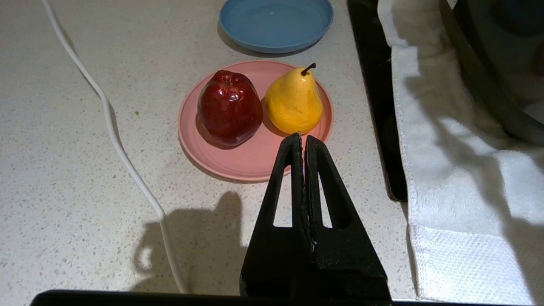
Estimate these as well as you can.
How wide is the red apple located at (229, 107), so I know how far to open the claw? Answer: About 72 millimeters across.
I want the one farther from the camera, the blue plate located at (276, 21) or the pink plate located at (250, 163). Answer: I'd go with the blue plate.
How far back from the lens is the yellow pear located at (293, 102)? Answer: Somewhere near 315 millimeters.
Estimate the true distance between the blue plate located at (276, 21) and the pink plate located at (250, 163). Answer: Best guess: 306 millimeters.
